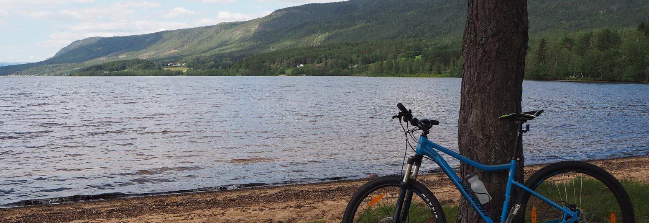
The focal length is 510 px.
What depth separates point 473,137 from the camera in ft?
17.9

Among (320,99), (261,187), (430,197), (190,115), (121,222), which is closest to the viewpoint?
(430,197)

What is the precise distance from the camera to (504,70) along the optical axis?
17.4ft

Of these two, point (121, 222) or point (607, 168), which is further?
point (607, 168)

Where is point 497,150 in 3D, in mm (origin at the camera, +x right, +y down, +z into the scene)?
(1798, 402, 5355)

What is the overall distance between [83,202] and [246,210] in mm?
5172

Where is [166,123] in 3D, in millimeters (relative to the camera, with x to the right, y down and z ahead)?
(-12038, 877, 38954)

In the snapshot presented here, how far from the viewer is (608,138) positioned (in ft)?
98.1

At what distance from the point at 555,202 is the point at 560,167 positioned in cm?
40

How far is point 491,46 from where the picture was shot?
17.4 ft

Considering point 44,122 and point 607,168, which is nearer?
point 607,168

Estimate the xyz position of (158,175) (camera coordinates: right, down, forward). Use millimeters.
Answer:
(-5816, 2252, 17955)

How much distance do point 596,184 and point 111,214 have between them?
10.4 m

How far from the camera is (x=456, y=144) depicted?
26149mm

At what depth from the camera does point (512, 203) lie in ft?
16.8

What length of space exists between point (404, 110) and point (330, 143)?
71.6ft

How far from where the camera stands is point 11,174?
18.3 m

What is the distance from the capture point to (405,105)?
57.6 meters

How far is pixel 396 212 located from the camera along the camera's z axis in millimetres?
5094

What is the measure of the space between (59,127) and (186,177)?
23126mm

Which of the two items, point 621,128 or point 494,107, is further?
point 621,128

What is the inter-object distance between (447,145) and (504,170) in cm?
2054

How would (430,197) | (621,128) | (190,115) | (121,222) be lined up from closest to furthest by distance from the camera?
(430,197)
(121,222)
(621,128)
(190,115)
